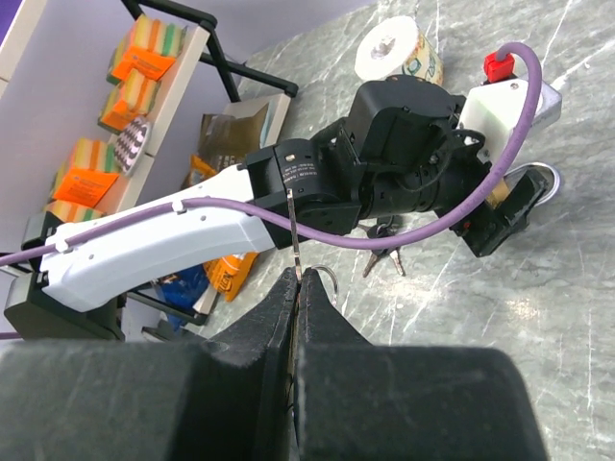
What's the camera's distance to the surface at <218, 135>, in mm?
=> Approximately 810 millimetres.
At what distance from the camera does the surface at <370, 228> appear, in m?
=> Approximately 0.552 metres.
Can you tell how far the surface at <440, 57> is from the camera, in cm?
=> Approximately 58.0 centimetres.
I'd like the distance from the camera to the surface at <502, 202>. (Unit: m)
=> Approximately 0.349 metres.
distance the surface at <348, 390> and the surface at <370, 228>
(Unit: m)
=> Approximately 0.526 metres.
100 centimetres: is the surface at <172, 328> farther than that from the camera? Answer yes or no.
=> No.
